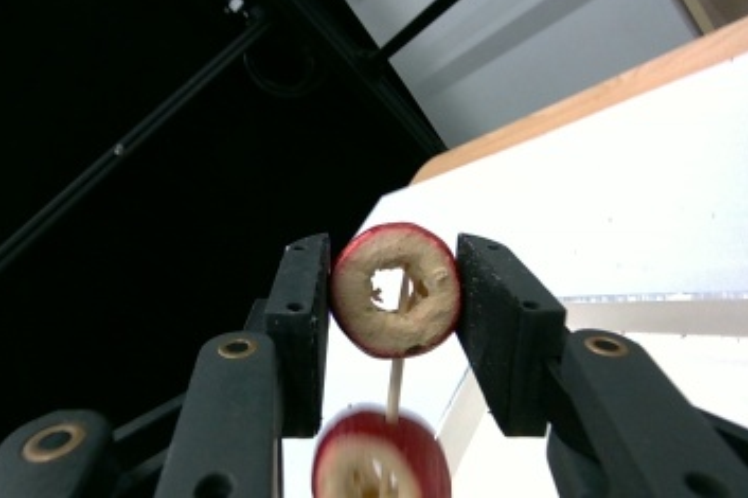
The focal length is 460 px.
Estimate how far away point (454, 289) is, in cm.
9.2
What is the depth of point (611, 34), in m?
1.31
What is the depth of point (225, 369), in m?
0.06
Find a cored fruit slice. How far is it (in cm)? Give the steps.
Position in the image: (395, 333)
Edge pixels: (395, 223), (395, 357)
Size in pixels = 357 - 223 = 134 px
True size ≈ 2.6 cm
Depth = focal length · true size / size in pixels = 460 · 2.6 / 134 = 8.9 cm
